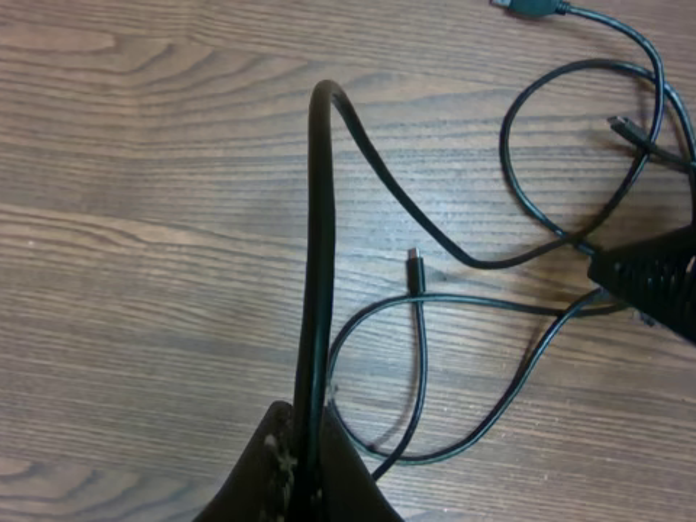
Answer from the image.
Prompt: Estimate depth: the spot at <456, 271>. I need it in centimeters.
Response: 31.7

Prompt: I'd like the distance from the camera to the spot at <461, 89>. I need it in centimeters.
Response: 32.4

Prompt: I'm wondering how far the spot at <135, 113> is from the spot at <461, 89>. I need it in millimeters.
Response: 219

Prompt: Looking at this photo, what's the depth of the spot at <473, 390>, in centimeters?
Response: 31.3

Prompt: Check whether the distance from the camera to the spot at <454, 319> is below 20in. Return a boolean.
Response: True

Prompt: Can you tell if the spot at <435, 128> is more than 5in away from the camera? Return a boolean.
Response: True

